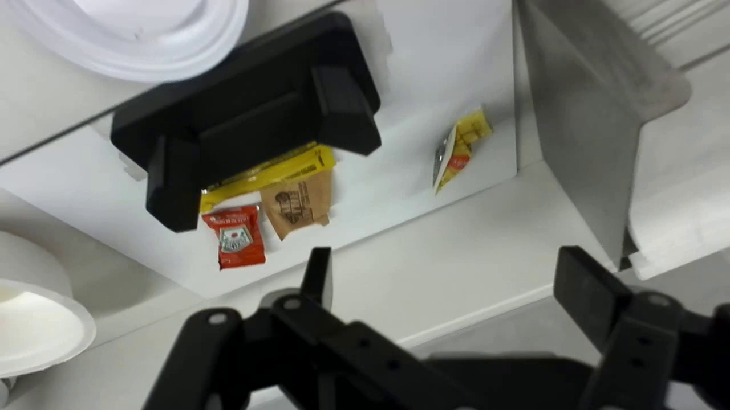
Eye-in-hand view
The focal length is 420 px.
Side to side, the width of the small yellow sachet at pixel x=471, y=137 is about 2.2 centimeters.
The true length of the small yellow sachet at pixel x=471, y=137, not its pixel size, is 5.7 centimeters.
Along the camera's viewing axis, the small yellow sachet at pixel x=471, y=137 is 27.9 centimeters out.
Of the small shallow white bowl at pixel x=165, y=65 and the white board at pixel x=422, y=69, the lower depth value goes to the small shallow white bowl.
From where the picture was taken, the black holder at pixel x=251, y=109 is about 21.9 centimeters away.
